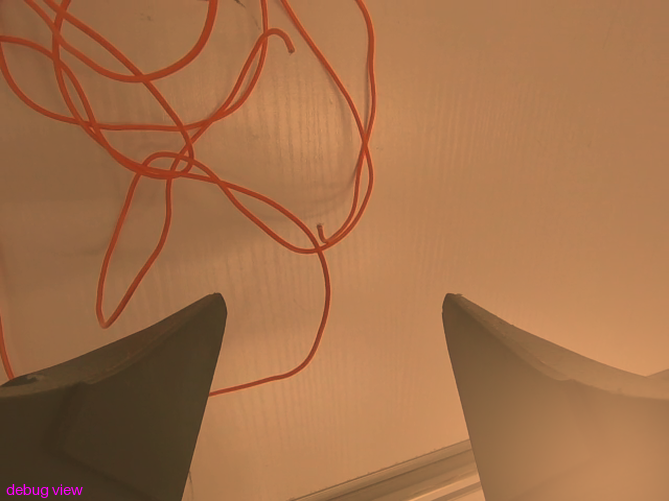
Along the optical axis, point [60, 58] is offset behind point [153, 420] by forty-five millimetres.
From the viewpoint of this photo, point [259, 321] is two hundred two millimetres away.
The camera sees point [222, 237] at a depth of one hundred eighty-one millimetres.
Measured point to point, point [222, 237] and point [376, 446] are one hundred seventy-three millimetres apart.
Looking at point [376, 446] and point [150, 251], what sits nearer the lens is point [150, 251].
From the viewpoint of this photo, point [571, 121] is two hundred thirty millimetres away.
